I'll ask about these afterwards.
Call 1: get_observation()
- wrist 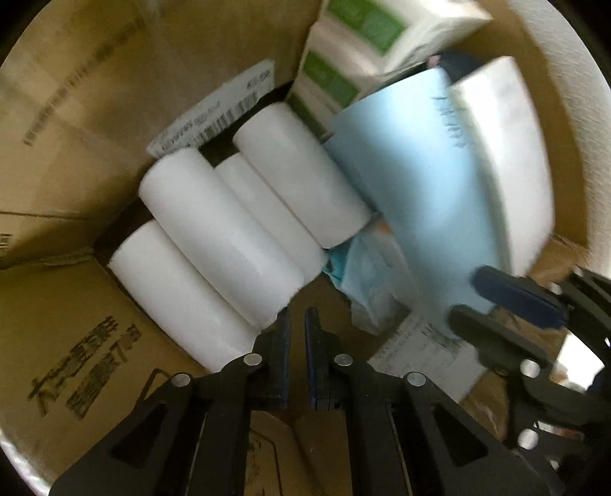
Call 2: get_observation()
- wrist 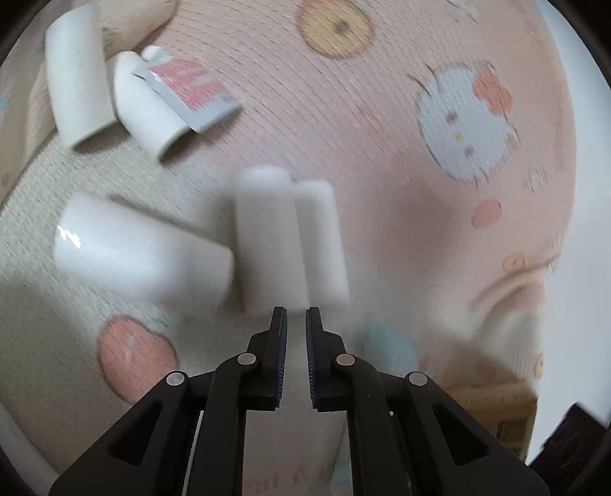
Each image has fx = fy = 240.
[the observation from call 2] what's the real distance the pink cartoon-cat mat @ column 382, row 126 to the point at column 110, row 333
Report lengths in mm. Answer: From the pink cartoon-cat mat @ column 382, row 126 to the point at column 110, row 333 it is 284 millimetres.
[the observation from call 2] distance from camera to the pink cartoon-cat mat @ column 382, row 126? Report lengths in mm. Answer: The pink cartoon-cat mat @ column 382, row 126 sits 201 millimetres from the camera.
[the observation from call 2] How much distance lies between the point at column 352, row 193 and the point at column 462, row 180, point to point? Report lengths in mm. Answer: The estimated distance from the point at column 462, row 180 to the point at column 352, row 193 is 161 millimetres.
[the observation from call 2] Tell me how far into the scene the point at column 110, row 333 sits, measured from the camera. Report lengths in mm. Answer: From the look of it, the point at column 110, row 333 is 104 millimetres from the camera.
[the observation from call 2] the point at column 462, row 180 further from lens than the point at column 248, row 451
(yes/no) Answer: yes
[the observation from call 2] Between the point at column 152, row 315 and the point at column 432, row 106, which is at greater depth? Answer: Of the point at column 152, row 315 and the point at column 432, row 106, the one farther from the camera is the point at column 432, row 106.
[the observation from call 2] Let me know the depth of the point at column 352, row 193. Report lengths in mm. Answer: The point at column 352, row 193 appears at a camera distance of 234 millimetres.
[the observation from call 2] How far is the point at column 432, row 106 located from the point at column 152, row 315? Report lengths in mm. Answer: The point at column 152, row 315 lies at a distance from the point at column 432, row 106 of about 309 millimetres.
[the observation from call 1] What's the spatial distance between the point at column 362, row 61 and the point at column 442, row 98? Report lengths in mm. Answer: Straight-line distance, the point at column 362, row 61 to the point at column 442, row 98: 43 millimetres.
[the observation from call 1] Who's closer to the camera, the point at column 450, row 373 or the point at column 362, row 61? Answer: Between the point at column 450, row 373 and the point at column 362, row 61, the one that comes first in depth is the point at column 362, row 61.
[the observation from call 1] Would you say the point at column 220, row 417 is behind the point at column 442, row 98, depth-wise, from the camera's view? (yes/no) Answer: no
